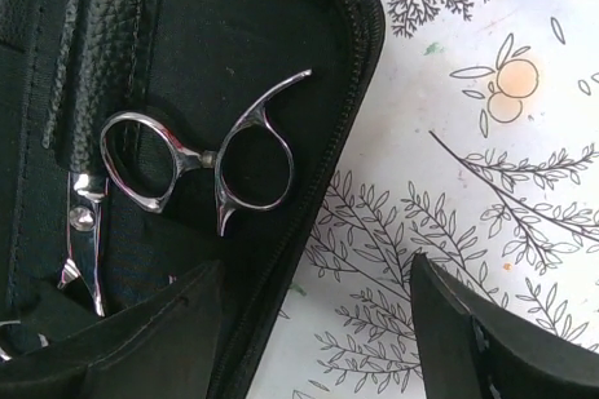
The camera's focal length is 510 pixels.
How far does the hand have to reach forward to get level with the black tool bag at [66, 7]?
4.5 centimeters.

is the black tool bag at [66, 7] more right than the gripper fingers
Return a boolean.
False

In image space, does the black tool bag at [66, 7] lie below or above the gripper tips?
Above.

